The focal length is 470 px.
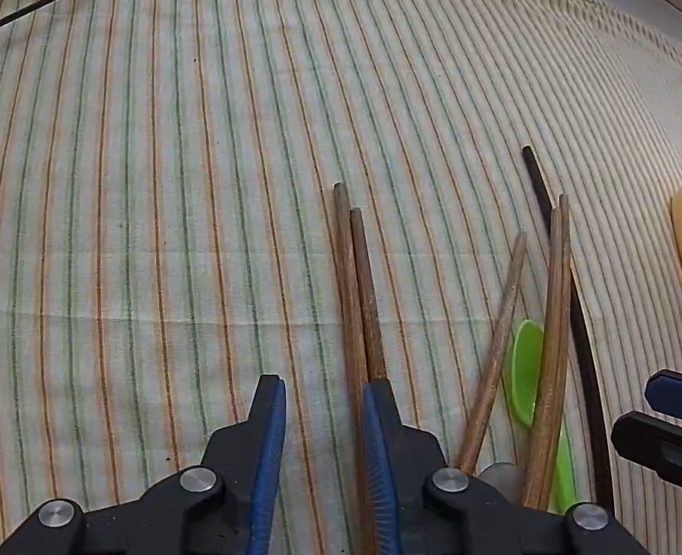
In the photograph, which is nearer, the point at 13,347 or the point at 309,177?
the point at 13,347

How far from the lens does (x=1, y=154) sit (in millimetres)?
126

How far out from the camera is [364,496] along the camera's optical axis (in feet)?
0.42

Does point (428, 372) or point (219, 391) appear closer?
point (219, 391)

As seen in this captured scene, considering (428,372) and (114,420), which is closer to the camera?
(114,420)

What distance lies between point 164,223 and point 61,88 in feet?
0.24

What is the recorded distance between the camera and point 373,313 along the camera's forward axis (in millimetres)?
148

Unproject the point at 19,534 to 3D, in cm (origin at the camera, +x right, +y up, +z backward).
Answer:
(-5.3, -4.4, -5.5)

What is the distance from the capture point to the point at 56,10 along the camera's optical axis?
0.15 metres

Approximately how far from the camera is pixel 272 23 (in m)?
0.18

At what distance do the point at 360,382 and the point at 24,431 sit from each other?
101 mm

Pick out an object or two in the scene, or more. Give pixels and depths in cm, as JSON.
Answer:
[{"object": "green spoon", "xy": [525, 371], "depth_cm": 15.3}]

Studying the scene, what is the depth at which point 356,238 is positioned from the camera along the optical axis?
0.15 m

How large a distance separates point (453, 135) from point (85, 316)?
15.7 cm

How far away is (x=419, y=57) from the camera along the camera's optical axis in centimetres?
20.1

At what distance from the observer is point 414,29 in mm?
207

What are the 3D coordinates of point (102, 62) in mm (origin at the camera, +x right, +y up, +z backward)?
(-91, 83, -149)
